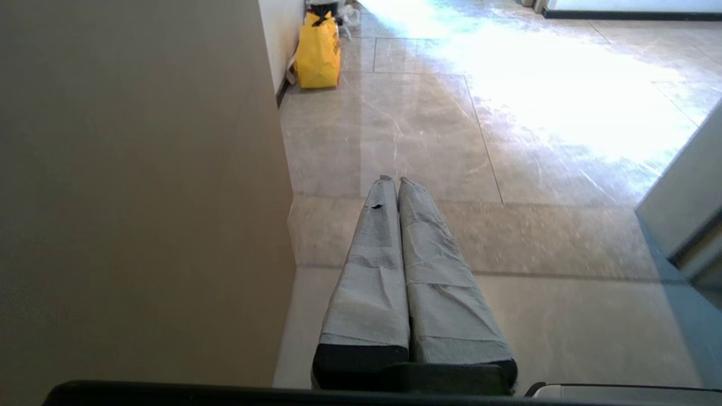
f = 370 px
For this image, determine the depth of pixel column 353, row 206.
1048 millimetres
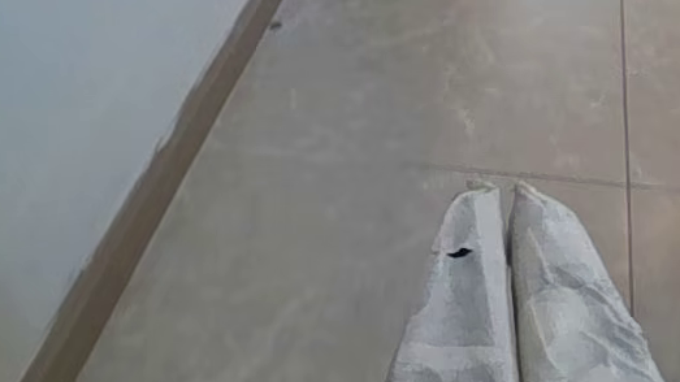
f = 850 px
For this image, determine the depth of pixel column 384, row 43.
1424 millimetres
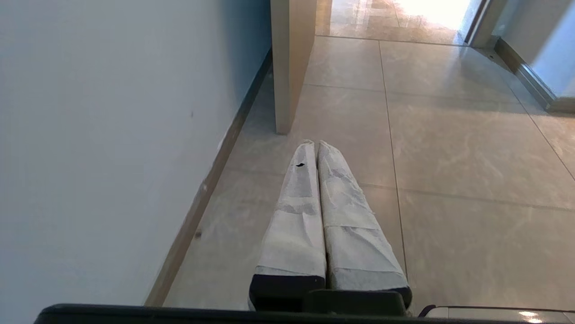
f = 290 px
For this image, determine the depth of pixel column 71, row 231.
433 millimetres
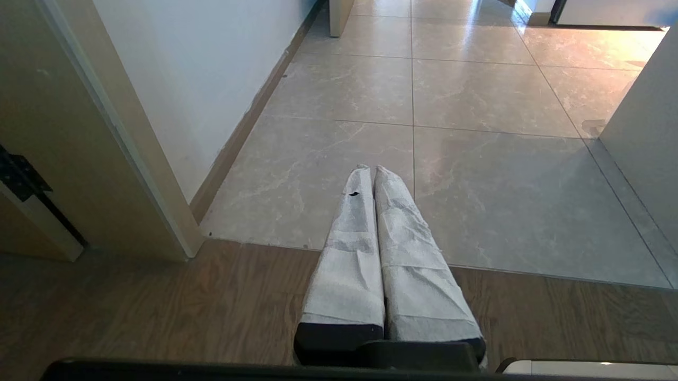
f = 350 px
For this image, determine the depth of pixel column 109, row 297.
804 millimetres
